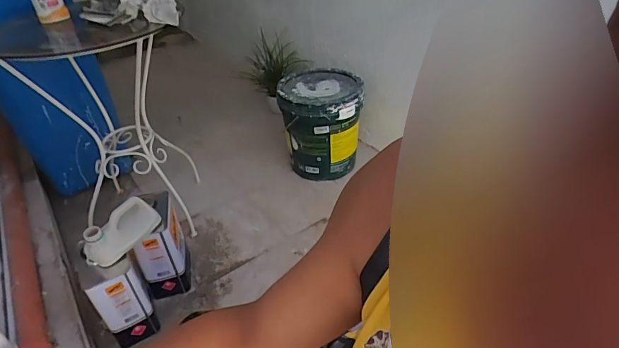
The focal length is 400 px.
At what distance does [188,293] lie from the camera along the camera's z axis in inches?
44.03

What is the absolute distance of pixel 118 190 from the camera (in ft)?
4.945

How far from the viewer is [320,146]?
1.394 meters

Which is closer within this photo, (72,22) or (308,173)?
(72,22)

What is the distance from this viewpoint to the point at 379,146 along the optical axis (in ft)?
5.239

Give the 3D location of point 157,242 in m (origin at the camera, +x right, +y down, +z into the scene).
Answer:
(-0.383, 0.171, 1.003)

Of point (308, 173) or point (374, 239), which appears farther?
point (308, 173)

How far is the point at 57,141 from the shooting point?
1.381 metres

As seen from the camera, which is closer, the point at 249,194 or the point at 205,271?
the point at 205,271

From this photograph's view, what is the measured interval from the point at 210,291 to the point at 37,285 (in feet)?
1.439

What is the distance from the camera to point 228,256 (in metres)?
1.204

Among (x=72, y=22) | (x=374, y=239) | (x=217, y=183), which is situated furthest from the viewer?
(x=217, y=183)

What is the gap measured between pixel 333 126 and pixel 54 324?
3.111 feet

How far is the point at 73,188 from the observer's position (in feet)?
5.015

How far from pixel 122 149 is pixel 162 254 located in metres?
0.390

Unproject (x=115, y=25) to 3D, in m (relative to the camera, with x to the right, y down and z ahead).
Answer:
(-0.505, -0.385, 1.039)

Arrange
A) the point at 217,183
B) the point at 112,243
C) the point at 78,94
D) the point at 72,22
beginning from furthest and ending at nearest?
the point at 217,183 → the point at 78,94 → the point at 72,22 → the point at 112,243

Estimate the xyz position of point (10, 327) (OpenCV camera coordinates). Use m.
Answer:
(-0.686, 0.351, 0.916)

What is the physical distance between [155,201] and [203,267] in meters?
0.246

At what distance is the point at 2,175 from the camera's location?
137.0 cm

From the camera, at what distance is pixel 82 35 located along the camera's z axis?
1092 mm

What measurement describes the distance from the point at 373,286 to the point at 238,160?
128.0 cm

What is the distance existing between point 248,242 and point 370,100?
0.634 m
